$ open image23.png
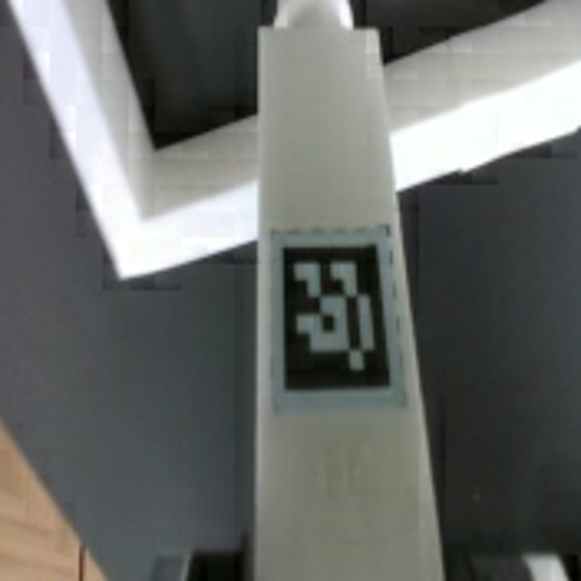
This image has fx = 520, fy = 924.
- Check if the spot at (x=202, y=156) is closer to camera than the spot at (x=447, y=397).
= Yes
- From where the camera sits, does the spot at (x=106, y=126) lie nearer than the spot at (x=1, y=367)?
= Yes
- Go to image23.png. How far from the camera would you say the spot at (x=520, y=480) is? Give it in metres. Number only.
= 0.409
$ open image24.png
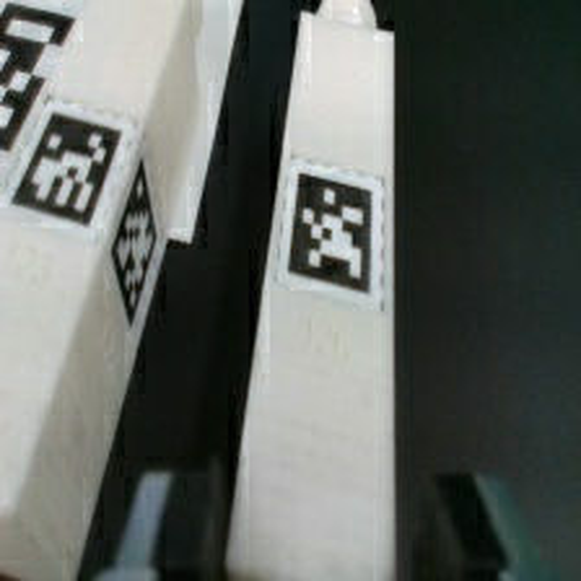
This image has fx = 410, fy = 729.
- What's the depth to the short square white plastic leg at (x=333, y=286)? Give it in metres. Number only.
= 0.097
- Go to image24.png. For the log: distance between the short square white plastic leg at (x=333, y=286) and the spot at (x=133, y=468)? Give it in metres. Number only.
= 0.060
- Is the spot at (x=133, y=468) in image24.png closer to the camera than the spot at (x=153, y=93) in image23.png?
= Yes
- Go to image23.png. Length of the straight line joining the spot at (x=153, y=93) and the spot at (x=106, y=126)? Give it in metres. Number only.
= 0.034
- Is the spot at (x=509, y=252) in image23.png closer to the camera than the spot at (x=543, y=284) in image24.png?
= No
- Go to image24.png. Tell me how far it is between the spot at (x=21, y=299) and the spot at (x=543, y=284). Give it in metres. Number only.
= 0.153
